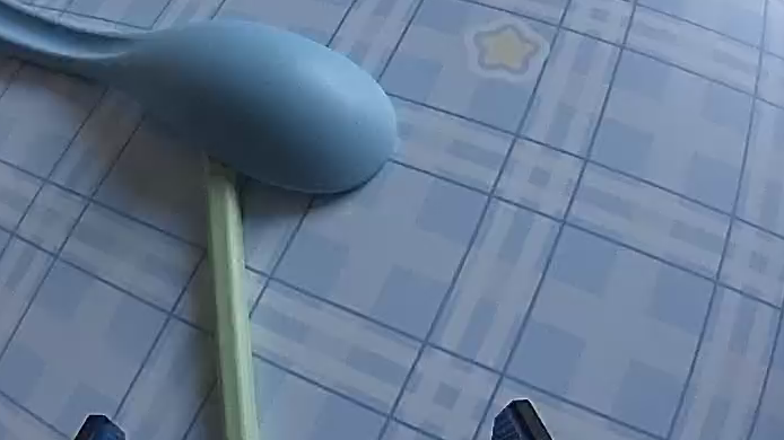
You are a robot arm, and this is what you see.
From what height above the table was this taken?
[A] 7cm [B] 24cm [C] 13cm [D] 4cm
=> [C] 13cm
